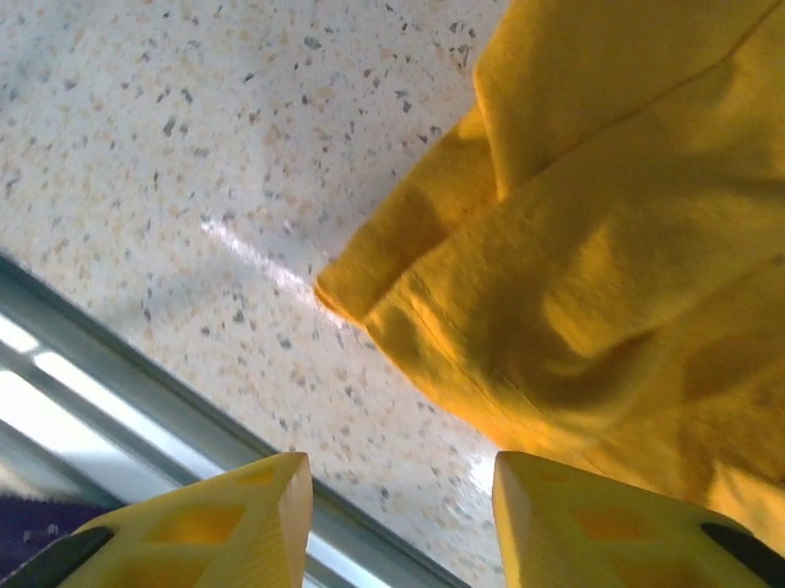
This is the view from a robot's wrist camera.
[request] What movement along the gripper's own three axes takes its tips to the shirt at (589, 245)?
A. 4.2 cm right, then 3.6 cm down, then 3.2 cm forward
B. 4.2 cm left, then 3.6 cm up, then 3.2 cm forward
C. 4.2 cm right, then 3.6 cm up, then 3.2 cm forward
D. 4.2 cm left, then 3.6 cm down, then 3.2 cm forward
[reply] C. 4.2 cm right, then 3.6 cm up, then 3.2 cm forward
